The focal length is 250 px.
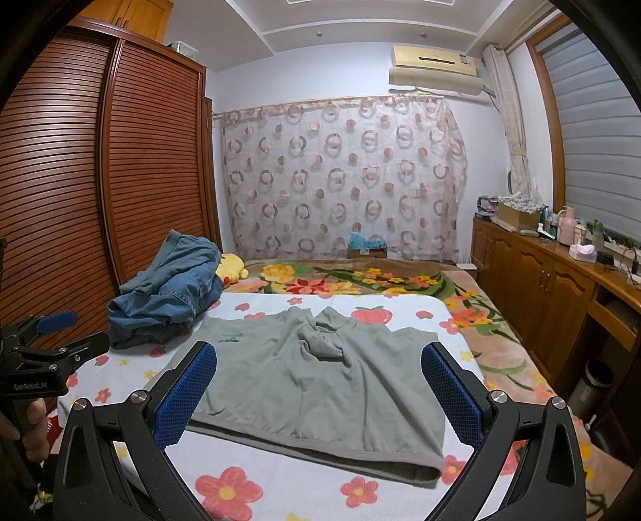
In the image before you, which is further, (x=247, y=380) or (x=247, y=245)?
(x=247, y=245)

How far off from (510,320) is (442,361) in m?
1.739

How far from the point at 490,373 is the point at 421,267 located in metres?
0.939

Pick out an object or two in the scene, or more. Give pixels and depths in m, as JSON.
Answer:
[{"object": "floral blanket", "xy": [360, 280], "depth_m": 1.271}, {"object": "flowered white bed sheet", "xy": [280, 485], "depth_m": 0.150}, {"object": "yellow plush toy", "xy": [232, 268], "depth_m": 1.289}]

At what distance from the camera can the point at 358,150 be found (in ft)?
6.272

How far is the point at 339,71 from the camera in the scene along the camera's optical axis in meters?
1.686

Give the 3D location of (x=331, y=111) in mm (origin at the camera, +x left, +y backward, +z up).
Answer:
(-118, -1824, 1416)

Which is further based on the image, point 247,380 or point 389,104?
point 389,104

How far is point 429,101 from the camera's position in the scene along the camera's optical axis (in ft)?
5.281

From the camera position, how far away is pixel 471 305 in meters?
0.915

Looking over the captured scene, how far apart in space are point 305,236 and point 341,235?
0.327 m

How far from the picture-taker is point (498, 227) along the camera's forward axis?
1472mm

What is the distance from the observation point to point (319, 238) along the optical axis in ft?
7.296

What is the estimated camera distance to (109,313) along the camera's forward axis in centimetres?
32.4

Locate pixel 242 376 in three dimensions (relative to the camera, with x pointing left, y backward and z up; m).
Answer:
(0.097, -0.287, -0.130)

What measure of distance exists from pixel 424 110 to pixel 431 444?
7.566 ft

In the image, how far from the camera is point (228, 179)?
216.7 centimetres

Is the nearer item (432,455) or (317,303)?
(432,455)
